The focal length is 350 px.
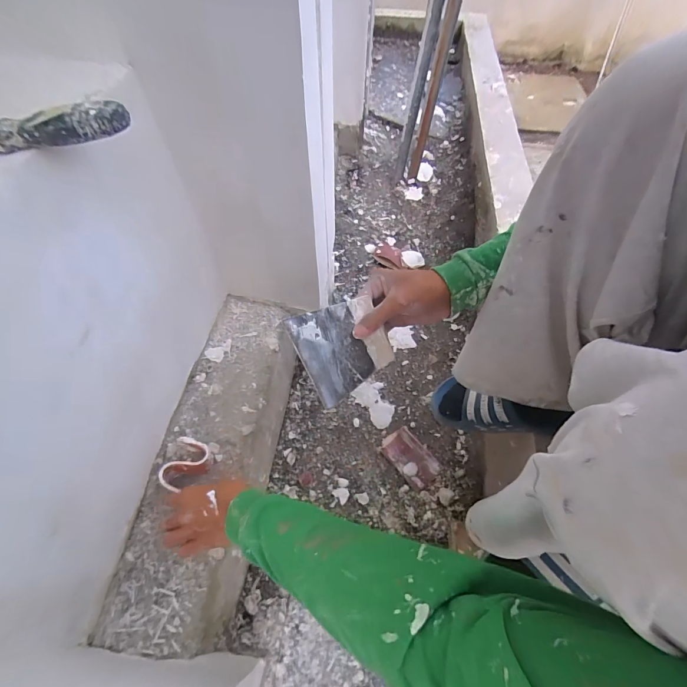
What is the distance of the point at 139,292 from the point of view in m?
0.46

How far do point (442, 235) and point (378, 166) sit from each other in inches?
14.17

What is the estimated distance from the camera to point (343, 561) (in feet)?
1.04

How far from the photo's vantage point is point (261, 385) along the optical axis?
0.65 m

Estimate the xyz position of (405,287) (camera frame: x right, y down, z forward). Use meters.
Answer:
(0.067, -0.061, 0.382)

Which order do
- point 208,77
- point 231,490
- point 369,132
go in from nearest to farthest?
point 208,77, point 231,490, point 369,132

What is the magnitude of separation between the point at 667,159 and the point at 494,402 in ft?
1.30

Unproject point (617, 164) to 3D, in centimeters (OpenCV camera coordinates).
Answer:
(17.3, -11.2, 22.0)

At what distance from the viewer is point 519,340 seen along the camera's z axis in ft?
1.25

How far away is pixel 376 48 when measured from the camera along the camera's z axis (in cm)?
168.2

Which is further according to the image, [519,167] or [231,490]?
[519,167]

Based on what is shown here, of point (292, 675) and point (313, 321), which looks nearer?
point (313, 321)

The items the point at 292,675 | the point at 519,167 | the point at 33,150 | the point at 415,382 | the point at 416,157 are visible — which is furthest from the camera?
the point at 416,157

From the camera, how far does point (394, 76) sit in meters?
1.43

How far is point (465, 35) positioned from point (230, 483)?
6.639ft

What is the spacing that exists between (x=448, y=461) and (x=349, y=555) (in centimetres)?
51.4

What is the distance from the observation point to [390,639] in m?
0.26

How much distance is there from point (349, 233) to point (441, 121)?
2.207ft

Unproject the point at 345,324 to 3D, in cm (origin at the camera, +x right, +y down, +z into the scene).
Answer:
(0.2, -2.1, 39.0)

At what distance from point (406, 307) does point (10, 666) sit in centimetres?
47.9

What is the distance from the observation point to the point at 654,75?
0.666 feet

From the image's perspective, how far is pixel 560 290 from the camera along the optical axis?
0.32 m

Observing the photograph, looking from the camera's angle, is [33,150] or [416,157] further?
[416,157]
